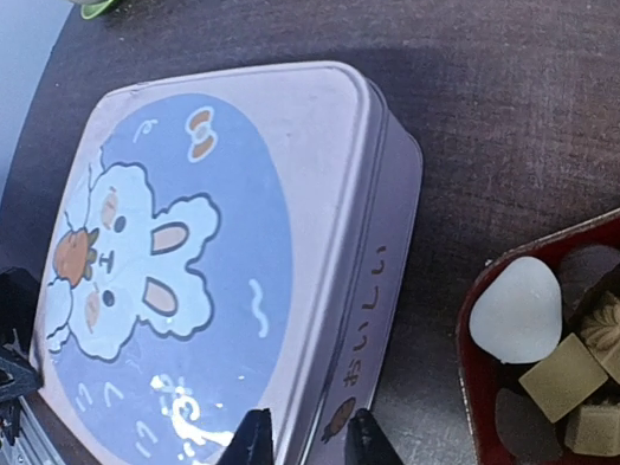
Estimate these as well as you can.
How far is the red tray @ 464,344 from me, looking through this camera?
Options: 10 inches | 5 inches | 7 inches
5 inches
Which of the surface at 328,312 or the surface at 191,110 is the shorter distance from the camera?
Options: the surface at 191,110 | the surface at 328,312
the surface at 328,312
Could you tell me how far apart the red tray @ 464,344 and the surface at 434,232 really are?
Options: 2 inches | 3 inches
2 inches
